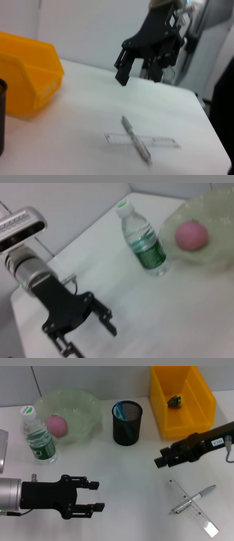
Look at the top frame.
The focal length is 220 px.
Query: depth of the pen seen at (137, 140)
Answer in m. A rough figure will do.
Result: 0.41 m
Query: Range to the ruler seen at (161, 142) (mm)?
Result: 439 mm
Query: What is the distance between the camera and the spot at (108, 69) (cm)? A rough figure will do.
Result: 82 cm
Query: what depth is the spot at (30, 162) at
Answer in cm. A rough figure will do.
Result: 32 cm
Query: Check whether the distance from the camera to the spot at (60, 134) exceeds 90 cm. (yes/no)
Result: no
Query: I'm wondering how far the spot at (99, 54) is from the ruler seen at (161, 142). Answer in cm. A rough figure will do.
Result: 46 cm
